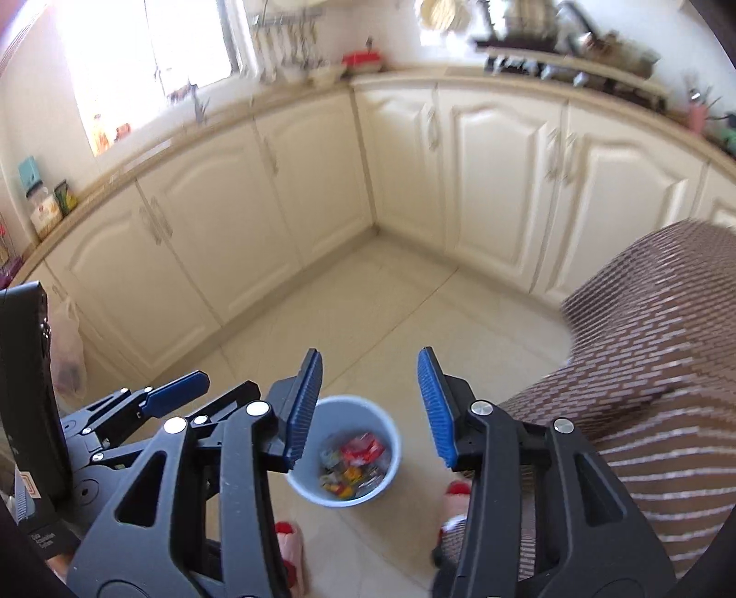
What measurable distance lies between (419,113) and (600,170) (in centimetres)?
59.7

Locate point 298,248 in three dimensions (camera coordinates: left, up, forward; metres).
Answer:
(0.296, 0.144, 1.135)

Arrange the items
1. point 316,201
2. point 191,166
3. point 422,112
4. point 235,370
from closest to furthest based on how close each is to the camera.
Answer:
1. point 191,166
2. point 422,112
3. point 235,370
4. point 316,201

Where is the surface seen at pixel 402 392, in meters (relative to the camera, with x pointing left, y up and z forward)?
(-0.097, -0.330, 0.822)

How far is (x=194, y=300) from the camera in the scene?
0.90 meters

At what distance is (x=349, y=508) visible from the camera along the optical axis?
57.7 cm

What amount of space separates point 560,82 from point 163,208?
1.23 meters

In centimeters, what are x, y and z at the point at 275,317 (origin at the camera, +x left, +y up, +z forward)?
(39.1, -13.7, 112.6)

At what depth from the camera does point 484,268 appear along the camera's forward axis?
1.02 meters

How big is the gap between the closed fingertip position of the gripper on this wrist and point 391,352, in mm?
832

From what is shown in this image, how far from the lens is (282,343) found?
1.02 metres

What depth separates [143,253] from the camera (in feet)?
2.30

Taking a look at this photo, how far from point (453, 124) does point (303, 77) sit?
1.07 m

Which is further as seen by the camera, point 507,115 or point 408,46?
point 408,46

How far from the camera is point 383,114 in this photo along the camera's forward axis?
3.041 feet

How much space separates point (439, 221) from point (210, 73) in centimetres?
142.4

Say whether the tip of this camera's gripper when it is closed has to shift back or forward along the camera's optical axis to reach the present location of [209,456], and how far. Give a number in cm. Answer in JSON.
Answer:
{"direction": "back", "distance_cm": 7.0}

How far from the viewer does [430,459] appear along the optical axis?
655mm

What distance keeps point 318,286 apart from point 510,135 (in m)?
0.95

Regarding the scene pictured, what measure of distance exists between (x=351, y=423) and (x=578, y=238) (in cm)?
79.5

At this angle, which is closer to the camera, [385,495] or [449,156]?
[385,495]

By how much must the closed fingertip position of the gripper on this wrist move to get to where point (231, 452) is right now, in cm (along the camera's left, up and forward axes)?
(3.6, -0.5, -7.4)

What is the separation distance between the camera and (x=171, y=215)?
0.72 metres

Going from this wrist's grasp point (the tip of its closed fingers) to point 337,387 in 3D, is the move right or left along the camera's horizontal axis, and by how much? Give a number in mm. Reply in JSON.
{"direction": "left", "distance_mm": 108}

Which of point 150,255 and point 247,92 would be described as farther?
point 247,92

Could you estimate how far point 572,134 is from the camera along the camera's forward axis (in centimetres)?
49.8

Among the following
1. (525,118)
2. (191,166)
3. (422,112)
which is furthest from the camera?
(422,112)
